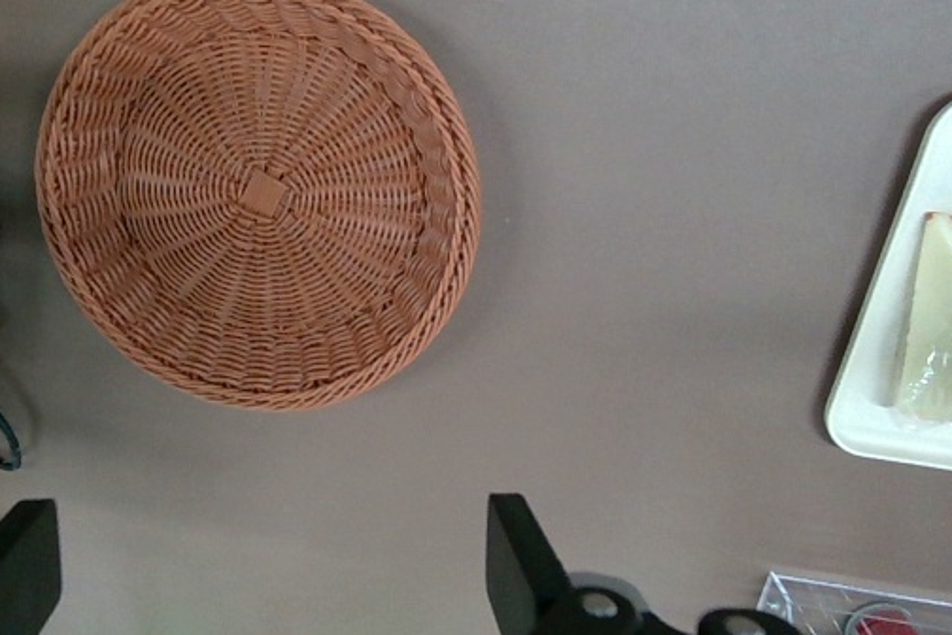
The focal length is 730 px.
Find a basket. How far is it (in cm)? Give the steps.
Position in the image: (257, 176)
Opposite edges: (38, 188), (478, 188)
Apparent size = 478 - 38 = 440 px
Real size: about 28.7 cm
Depth = focal length * real size / apparent size = 730 * 28.7 / 440 = 47.6 cm
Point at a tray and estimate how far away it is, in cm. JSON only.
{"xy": [867, 428], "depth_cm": 53.1}
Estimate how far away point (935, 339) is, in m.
0.502
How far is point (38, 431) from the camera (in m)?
0.613
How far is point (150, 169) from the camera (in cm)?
51.4
